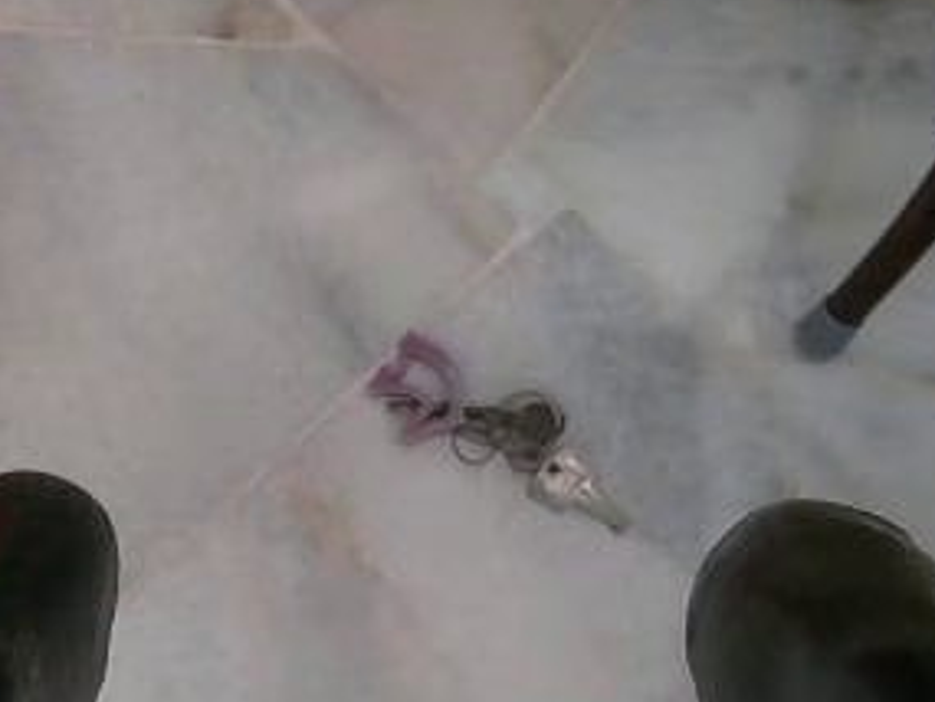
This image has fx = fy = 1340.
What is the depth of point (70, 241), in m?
0.712
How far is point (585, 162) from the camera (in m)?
0.720
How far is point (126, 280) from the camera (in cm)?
70.8
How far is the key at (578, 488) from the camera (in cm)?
69.1
